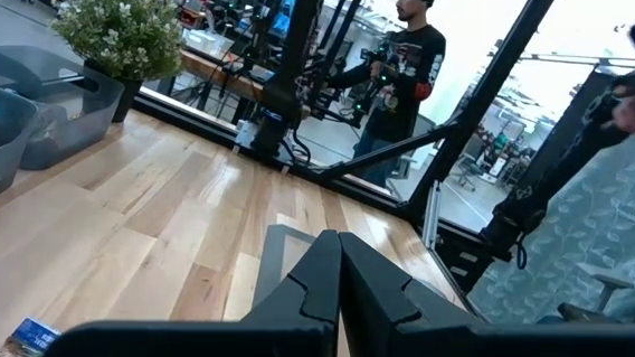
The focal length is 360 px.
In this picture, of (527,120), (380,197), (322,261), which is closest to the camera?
(322,261)

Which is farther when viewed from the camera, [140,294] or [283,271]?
[283,271]

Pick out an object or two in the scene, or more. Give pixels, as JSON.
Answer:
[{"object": "person", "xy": [404, 60]}]

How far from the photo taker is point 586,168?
8.945 ft

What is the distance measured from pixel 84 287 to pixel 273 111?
504 mm

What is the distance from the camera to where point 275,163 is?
2.532 feet

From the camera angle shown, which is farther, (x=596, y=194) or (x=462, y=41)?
(x=462, y=41)

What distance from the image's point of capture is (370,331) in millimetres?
70

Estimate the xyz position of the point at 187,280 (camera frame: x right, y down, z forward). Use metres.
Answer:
(-0.129, 0.101, 0.353)

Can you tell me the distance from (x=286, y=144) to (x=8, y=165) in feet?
1.676

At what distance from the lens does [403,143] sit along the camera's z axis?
81.1cm

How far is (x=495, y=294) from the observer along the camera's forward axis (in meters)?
3.009

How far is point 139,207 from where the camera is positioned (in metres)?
0.427

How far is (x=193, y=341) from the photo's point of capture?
3.3cm

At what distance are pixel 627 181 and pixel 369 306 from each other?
316.0 cm

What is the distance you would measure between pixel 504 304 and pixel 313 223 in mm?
2903

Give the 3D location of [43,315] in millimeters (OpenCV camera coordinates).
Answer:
(-200, 99, 254)

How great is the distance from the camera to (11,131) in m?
0.356
